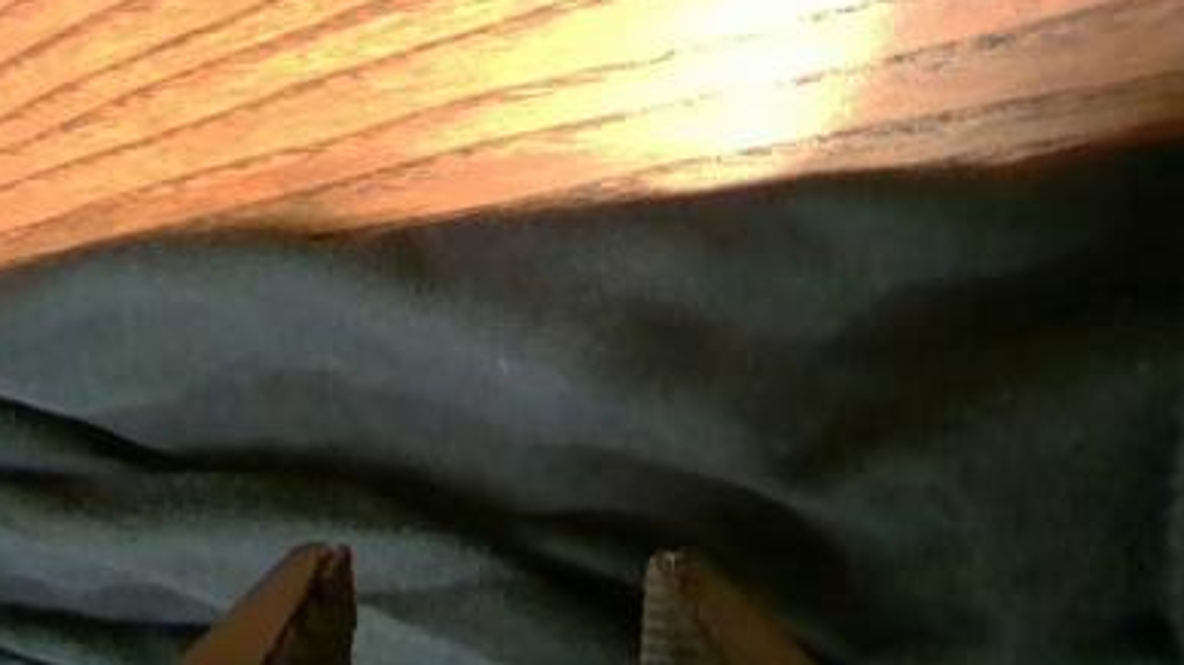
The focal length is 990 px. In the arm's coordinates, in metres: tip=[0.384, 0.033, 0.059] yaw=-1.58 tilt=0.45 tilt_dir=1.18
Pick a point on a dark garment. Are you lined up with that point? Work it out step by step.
Dark garment: pixel (1042, 413)
Spot straight below the gripper: (656, 380)
Gap right in the image ≈ 0.050 m
Gap up in the image ≈ 0.004 m
Image right, in the arm's axes = (cos(yaw), sin(yaw)) = (cos(-1.58), sin(-1.58)) = (-0.009, -1.000)
Image up, in the arm's axes = (-sin(yaw), cos(yaw)) = (1.000, -0.009)
Move = gap right * image right + gap up * image up = 0.050 * (-0.009, -1.000) + 0.004 * (1.000, -0.009) = (0.004, -0.050) m
New position = tip + move = (0.384, 0.033) + (0.004, -0.050) = (0.388, -0.017) m
Distance to move = sqrt(0.004^2 + (-0.050)^2) = 0.050 m
Lined up (within 0.02 m)? 0.050 >= 0.02, so no
